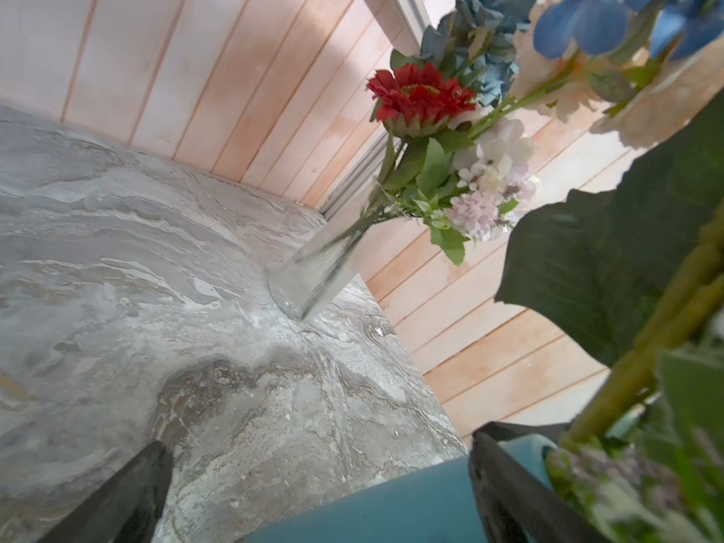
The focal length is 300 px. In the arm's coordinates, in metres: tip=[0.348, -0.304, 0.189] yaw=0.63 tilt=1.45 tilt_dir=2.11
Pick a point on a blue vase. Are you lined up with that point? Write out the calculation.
Blue vase: pixel (436, 498)
Where the gripper would land if lowered straight down: below the image
Offset right in the image ≈ 0.071 m
Offset up in the image ≈ 0.007 m
Image right, in the arm's axes = (cos(yaw), sin(yaw)) = (cos(0.63), sin(0.63)) = (0.808, 0.589)
Image up, in the arm's axes = (-sin(yaw), cos(yaw)) = (-0.589, 0.808)
Move = offset right · image right + offset up · image up = 0.071 · (0.808, 0.589) + 0.007 · (-0.589, 0.808) = (0.053, 0.047) m
Goal = tip + move = (0.348, -0.304) + (0.053, 0.047) = (0.401, -0.257) m
Distance to move = √(0.053² + 0.047²) = 0.071 m
Lined up (within 0.02 m)? 0.071 ≥ 0.02, so no
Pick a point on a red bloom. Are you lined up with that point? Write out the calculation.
Red bloom: pixel (421, 100)
Where the gripper would land if lowered straight down: below the image
Offset right in the image ≈ 0.028 m
Offset up in the image ≈ 0.235 m
Image right, in the arm's axes = (cos(yaw), sin(yaw)) = (cos(0.63), sin(0.63)) = (0.808, 0.589)
Image up, in the arm's axes = (-sin(yaw), cos(yaw)) = (-0.589, 0.808)
Move = offset right · image right + offset up · image up = 0.028 · (0.808, 0.589) + 0.235 · (-0.589, 0.808) = (-0.116, 0.206) m
Goal = tip + move = (0.348, -0.304) + (-0.116, 0.206) = (0.232, -0.098) m
Distance to move = √((-0.116)² + 0.206²) = 0.236 m
Lined up (within 0.02 m)? 0.236 ≥ 0.02, so no
